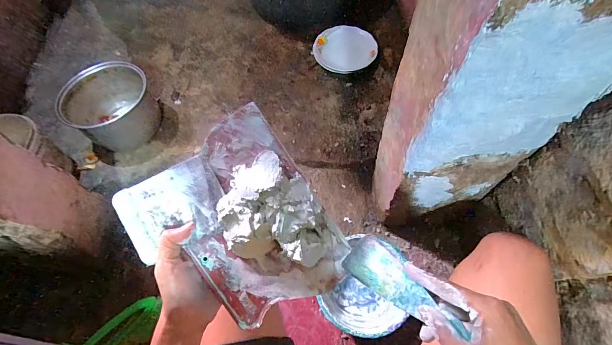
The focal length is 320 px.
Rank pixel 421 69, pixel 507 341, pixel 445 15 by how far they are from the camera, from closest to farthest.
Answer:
1. pixel 507 341
2. pixel 445 15
3. pixel 421 69

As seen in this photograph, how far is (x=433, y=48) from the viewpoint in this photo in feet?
1.155

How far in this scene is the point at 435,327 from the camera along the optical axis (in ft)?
0.972

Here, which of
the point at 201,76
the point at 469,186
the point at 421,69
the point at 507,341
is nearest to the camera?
the point at 507,341

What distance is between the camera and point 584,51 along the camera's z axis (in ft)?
0.929

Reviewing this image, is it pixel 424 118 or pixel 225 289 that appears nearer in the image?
pixel 225 289

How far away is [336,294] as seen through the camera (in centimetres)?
71.9

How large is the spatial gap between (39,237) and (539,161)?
873mm

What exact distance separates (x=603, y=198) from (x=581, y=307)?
0.220 meters

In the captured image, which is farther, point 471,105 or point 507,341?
point 471,105

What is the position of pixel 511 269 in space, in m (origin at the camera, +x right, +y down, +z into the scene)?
(0.292, 0.139, 0.456)

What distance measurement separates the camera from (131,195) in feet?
1.065

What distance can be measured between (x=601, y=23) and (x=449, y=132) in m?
0.173

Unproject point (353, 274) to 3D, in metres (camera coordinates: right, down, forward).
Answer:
(0.052, 0.112, 0.351)

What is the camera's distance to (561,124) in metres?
0.407

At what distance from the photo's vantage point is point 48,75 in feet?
3.787

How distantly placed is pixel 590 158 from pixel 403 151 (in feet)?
0.742

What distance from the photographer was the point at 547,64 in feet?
0.964

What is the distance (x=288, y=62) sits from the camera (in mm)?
1142

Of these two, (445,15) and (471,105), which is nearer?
(445,15)

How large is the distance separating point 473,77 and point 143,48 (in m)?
1.224

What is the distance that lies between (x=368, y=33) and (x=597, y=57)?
0.900 meters

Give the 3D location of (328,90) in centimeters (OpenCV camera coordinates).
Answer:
(7.6, -27.4, 106.7)
